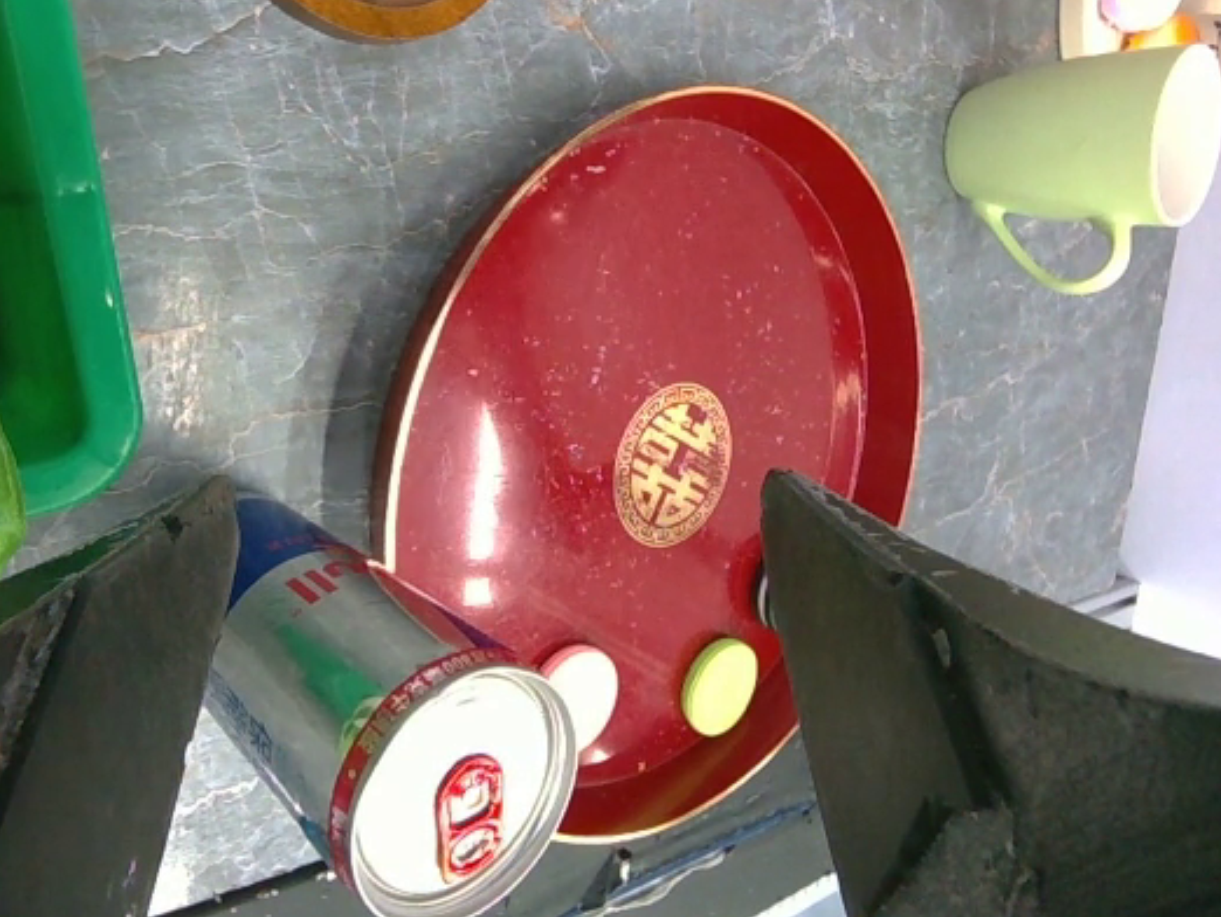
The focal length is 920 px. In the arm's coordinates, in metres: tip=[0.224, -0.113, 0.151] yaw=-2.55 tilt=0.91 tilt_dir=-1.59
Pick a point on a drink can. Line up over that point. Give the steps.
Drink can: at (417, 752)
Spot straight below the gripper: (202, 380)
Offset right in the image ≈ -0.008 m (measured parallel to the ground, though from here the point appears right of the landing spot)
Offset up in the image ≈ -0.049 m
Image right, in the arm's axes = (cos(yaw), sin(yaw)) = (cos(-2.55), sin(-2.55)) = (-0.830, -0.558)
Image up, in the arm's axes = (-sin(yaw), cos(yaw)) = (0.558, -0.830)
Move = offset right * image right + offset up * image up = -0.008 * (-0.830, -0.558) + (-0.049) * (0.558, -0.830) = (-0.021, 0.045) m
New position = tip + move = (0.224, -0.113) + (-0.021, 0.045) = (0.203, -0.068) m
Length of the move = sqrt((-0.021)^2 + 0.045^2) = 0.050 m
Lined up before the move (within 0.02 m)? 0.050 >= 0.02, so no
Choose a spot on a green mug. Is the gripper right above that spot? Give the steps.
Green mug: at (1105, 139)
Spot straight below the gripper: (202, 380)
Offset right in the image ≈ 0.385 m
Offset up in the image ≈ 0.081 m
Image right, in the arm's axes = (cos(yaw), sin(yaw)) = (cos(-2.55), sin(-2.55)) = (-0.830, -0.558)
Image up, in the arm's axes = (-sin(yaw), cos(yaw)) = (0.558, -0.830)
Move = offset right * image right + offset up * image up = 0.385 * (-0.830, -0.558) + 0.081 * (0.558, -0.830) = (-0.274, -0.282) m
New position = tip + move = (0.224, -0.113) + (-0.274, -0.282) = (-0.050, -0.395) m
Length of the move = sqrt((-0.274)^2 + (-0.282)^2) = 0.393 m
Lined up (within 0.02 m)? 0.393 >= 0.02, so no
